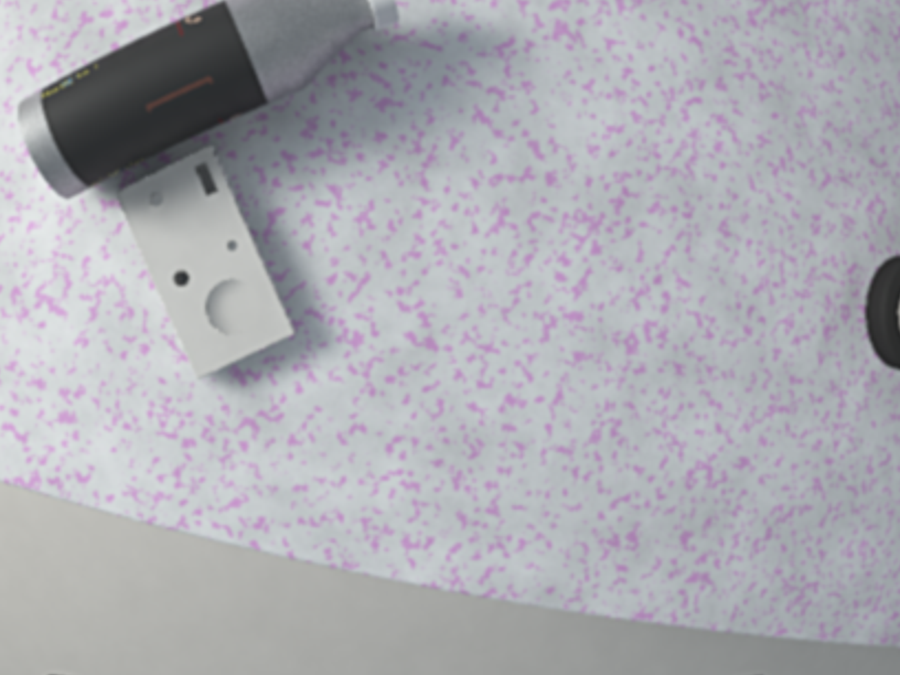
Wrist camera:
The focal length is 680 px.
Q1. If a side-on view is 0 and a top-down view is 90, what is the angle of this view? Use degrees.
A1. 80°.

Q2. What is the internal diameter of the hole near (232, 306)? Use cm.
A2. 3.1 cm.

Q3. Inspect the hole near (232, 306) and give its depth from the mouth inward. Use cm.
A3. 0.3 cm.

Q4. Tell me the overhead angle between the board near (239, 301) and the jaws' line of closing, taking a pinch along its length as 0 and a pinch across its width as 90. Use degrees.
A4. 66°.

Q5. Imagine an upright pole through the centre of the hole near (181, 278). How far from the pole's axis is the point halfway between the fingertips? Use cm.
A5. 12.3 cm.

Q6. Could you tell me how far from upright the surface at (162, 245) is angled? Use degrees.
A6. 90°.

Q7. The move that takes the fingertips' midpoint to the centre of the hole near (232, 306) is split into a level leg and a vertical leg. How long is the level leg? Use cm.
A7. 9.0 cm.

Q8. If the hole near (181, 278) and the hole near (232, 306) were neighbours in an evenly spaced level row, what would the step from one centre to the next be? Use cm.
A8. 3.4 cm.

